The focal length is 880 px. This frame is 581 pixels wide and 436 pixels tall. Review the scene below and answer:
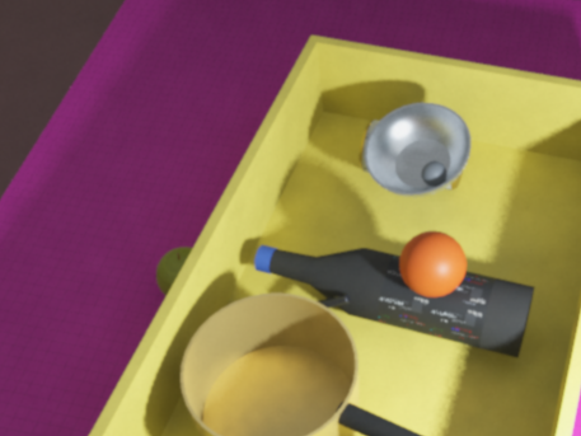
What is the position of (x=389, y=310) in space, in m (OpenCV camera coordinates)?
(0.104, 0.097, 0.912)

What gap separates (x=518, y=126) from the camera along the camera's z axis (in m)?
1.085

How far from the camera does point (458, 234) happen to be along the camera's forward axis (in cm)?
103.3

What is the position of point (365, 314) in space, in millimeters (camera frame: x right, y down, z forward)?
(80, 103, 929)

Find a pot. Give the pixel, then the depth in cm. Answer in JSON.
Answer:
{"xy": [290, 393], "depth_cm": 91.4}

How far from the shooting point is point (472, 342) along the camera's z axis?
896mm

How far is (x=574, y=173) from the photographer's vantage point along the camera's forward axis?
107.7 cm

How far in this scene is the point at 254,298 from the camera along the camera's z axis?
2.906ft

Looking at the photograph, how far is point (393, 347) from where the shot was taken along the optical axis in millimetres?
941

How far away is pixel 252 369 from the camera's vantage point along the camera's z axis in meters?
0.937

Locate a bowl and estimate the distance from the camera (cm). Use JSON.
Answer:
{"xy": [416, 148], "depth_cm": 104.0}

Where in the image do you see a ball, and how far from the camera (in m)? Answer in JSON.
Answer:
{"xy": [432, 263], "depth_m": 0.841}

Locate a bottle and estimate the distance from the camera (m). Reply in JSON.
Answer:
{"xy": [397, 305], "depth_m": 0.906}

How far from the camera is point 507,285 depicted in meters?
0.892
